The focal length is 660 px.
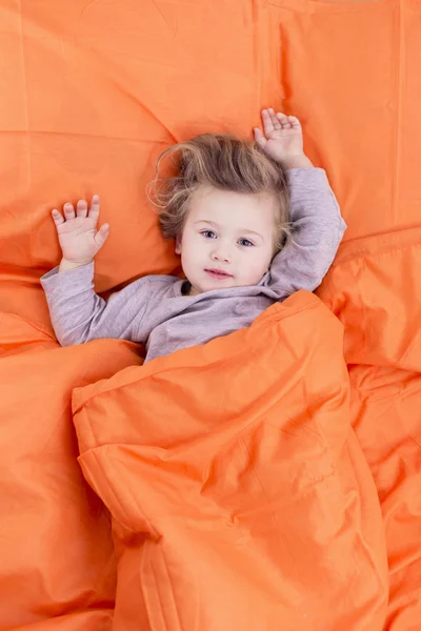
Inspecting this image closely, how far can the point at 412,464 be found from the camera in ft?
3.72

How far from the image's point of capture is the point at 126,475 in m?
0.95

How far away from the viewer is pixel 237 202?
120cm

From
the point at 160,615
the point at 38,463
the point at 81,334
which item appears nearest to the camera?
the point at 160,615

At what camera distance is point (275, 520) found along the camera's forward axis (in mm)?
967

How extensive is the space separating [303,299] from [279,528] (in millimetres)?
370

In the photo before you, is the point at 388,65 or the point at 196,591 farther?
the point at 388,65

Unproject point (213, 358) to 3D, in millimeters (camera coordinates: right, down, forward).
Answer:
(4, 66, 1024)

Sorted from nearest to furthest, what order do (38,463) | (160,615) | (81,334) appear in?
(160,615) < (38,463) < (81,334)

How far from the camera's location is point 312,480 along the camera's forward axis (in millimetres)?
979

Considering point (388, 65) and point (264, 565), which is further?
point (388, 65)

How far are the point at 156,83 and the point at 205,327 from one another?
45 centimetres

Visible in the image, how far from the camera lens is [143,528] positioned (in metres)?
0.93

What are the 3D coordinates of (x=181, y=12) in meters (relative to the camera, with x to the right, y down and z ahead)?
(-0.05, -0.55, 1.20)

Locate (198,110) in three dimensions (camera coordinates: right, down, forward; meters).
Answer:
(-0.02, -0.38, 1.22)

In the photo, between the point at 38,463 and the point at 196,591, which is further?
the point at 38,463

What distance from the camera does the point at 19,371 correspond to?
3.53 feet

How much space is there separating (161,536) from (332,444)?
299mm

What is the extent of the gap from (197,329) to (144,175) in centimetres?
30

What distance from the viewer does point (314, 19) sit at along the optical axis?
1257 millimetres

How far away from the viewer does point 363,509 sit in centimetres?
101

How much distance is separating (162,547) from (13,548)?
0.25 meters

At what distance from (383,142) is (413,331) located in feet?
1.14
